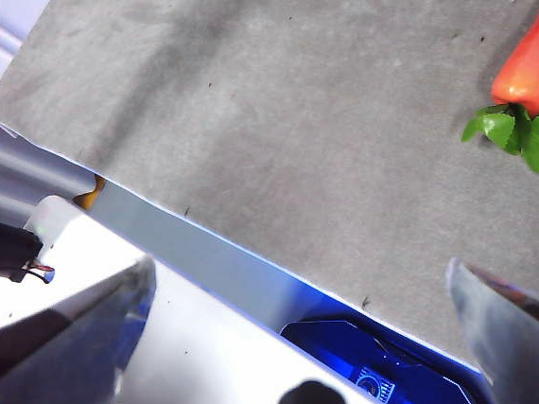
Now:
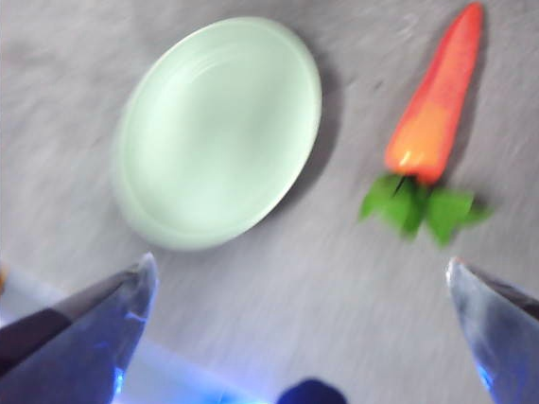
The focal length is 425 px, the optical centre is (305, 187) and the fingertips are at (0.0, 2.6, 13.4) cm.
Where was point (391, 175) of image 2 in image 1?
[495, 105]
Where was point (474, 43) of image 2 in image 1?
out of view
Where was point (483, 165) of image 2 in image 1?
out of view
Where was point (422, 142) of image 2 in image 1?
[527, 77]
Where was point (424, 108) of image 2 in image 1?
[531, 49]
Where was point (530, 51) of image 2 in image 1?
out of view
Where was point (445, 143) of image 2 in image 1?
out of view
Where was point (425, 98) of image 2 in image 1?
[532, 42]
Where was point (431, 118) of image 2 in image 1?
[537, 58]
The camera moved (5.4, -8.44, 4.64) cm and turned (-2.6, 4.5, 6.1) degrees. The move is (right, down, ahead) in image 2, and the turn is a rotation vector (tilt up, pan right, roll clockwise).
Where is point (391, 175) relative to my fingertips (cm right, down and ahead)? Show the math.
Match in image 1: (495, 105)
Lens distortion: small
Corrected for the turn = (495, 105) rotated by (2.6, -4.5, -6.1) degrees = (448, 70)
Parallax in y = 70 - 175 = -105 px
Pixels from centre = 70 - 187 = -117 px
Depth = (focal length * move down - pixels from centre * move ahead) / parallax = (425 * (-8.44) - (-117) * 4.64) / (-105) = (-3587 - (-542.88)) / (-105) = -3044.12 / (-105) = 29.0 cm
Right of the camera = (x - centre x) * depth / focal length = (391 - 305) * 29.0 / 425 = 5.9 cm
Down from the camera = (y - centre y) * depth / focal length = (175 - 187) * 29.0 / 425 = -0.8 cm
From the fingertips = (right, down, depth) - fingertips = (5.9, -0.8, 29.0) - (0.0, 2.6, 13.4) = (5.9, -3.4, 15.6) cm
Would closing now pinch that exact spot? no
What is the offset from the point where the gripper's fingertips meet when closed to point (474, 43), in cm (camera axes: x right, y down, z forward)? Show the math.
Match in image 1: out of view, so can't triangulate
Estimated depth ~ 30.2 cm
Right of the camera ~ 11.9 cm
Down from the camera ~ -10.1 cm
From the fingertips = (right, down, depth) - fingertips = (11.9, -10.1, 30.2) - (0.0, 2.6, 13.4) = (11.9, -12.7, 16.8) cm
Would closing now pinch that exact spot? no
